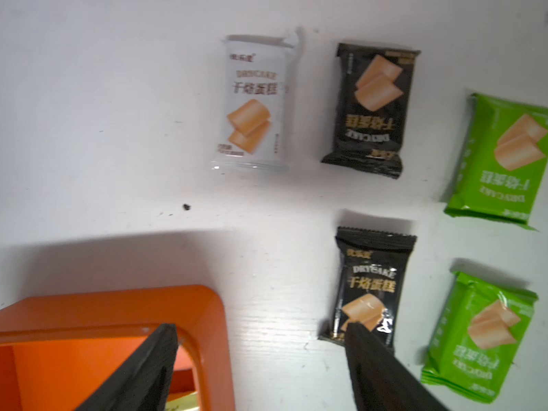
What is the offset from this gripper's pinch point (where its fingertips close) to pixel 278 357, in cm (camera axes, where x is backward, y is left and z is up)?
(-8.6, -0.9, -6.1)

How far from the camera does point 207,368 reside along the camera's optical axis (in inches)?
5.05

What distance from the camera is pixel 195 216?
173mm

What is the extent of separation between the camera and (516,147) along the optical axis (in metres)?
0.156

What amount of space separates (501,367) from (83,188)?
1.060ft

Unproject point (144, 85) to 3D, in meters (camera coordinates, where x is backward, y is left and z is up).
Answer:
(-0.165, 0.098, 0.084)

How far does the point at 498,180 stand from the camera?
6.21 inches

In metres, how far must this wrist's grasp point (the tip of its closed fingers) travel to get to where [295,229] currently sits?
0.088

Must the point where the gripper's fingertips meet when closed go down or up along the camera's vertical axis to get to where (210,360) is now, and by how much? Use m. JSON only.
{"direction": "down", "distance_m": 0.037}

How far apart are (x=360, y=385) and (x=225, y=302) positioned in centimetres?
11.6

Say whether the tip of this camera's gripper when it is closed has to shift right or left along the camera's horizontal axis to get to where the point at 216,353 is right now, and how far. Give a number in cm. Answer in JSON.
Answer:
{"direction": "left", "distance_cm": 3.2}

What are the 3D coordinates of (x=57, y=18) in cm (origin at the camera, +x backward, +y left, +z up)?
(-16.2, 16.5, 13.2)

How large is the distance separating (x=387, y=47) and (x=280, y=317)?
197 mm

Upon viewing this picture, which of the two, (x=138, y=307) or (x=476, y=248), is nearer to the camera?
(x=138, y=307)

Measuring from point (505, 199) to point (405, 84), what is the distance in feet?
0.308

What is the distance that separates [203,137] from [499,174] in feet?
0.653

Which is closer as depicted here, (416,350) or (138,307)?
(138,307)

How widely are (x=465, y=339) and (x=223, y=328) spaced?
0.168 metres

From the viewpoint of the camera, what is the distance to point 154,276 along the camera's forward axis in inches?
6.95

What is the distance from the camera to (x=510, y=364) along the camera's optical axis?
0.545 ft

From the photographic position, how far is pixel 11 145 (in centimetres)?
16.9

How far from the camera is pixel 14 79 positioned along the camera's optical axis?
0.541 feet

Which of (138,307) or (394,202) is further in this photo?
(394,202)

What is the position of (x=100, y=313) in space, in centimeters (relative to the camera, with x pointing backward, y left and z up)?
(-14.2, 11.3, -6.5)

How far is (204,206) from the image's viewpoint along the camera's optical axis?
0.565ft
